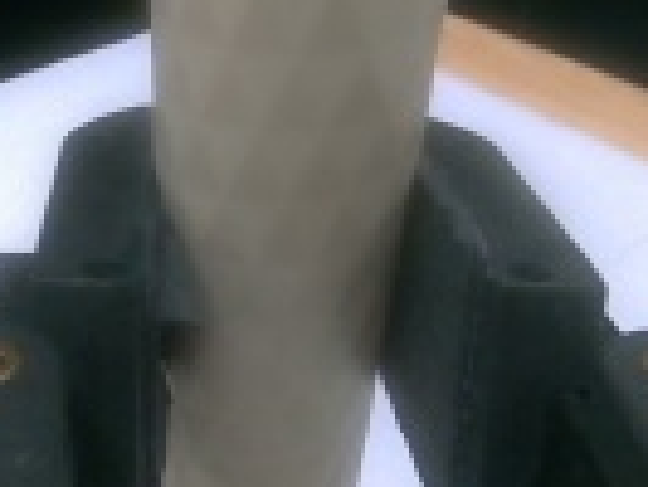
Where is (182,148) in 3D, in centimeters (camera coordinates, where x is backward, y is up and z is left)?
(-8.6, 0.8, 1.2)

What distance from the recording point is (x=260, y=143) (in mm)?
83

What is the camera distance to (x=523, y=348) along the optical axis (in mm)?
79

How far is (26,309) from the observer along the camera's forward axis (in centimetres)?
7.5

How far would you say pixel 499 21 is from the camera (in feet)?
4.990

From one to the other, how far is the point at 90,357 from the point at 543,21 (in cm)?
150.0

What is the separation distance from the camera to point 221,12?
0.077 metres

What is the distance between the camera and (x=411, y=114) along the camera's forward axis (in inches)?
3.42

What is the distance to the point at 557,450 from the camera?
0.082 metres

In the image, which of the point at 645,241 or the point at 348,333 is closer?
the point at 348,333

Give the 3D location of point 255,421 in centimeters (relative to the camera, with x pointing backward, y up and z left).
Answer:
(-10.1, -1.7, 0.7)

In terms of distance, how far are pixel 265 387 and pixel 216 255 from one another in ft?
0.049

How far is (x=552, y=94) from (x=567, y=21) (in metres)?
1.017

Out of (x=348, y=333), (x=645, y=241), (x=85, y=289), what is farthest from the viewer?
(x=645, y=241)

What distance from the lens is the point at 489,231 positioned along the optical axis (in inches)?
3.29

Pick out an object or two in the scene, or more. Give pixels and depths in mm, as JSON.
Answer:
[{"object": "brush", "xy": [319, 75], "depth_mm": 79}]

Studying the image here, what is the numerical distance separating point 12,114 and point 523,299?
43.6 cm
